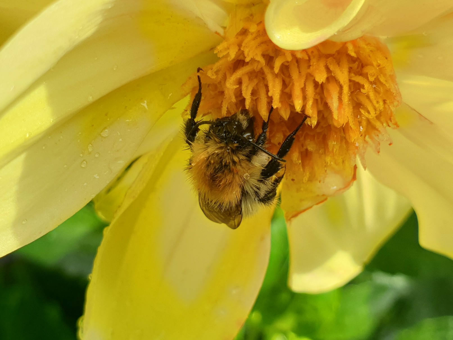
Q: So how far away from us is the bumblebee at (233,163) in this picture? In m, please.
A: 0.065m
